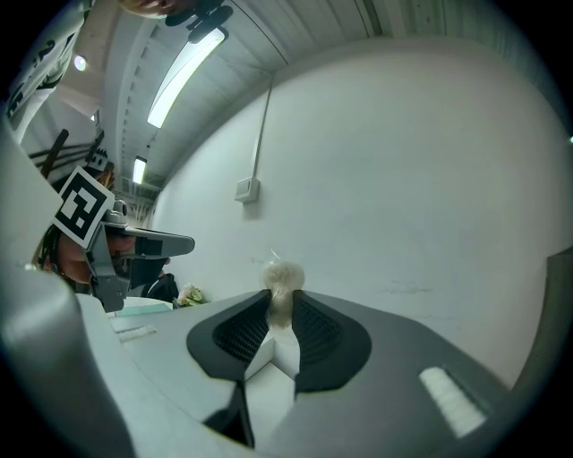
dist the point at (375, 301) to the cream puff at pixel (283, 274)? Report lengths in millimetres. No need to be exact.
263 millimeters.
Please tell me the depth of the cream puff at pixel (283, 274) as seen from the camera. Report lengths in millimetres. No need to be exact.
115 millimeters.
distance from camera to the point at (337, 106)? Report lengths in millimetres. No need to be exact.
385 millimeters.
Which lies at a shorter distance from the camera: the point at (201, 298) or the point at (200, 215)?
The point at (201, 298).
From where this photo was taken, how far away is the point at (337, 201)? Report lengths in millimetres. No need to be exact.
332 millimeters.
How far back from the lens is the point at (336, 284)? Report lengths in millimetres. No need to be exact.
294 millimeters.
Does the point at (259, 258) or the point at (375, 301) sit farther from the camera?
The point at (259, 258).
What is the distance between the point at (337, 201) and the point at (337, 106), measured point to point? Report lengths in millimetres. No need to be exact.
389 millimeters.
